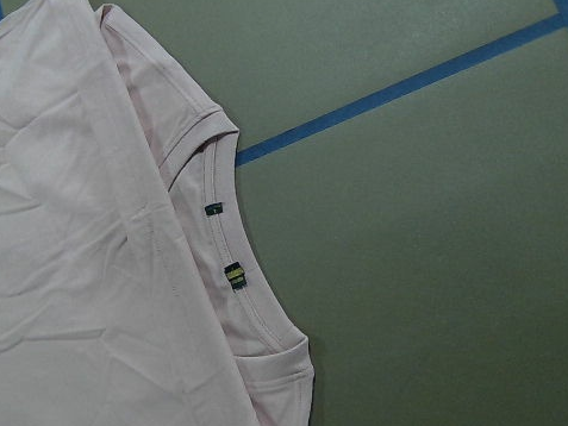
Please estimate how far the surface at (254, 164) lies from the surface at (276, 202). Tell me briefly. Around 3.3 centimetres.
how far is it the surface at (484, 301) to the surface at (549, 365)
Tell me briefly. Approximately 4.9 centimetres.
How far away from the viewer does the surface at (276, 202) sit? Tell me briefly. The camera is 38.0 centimetres from the surface at (276, 202).
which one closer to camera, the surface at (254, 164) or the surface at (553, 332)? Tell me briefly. The surface at (553, 332), by the look of it.
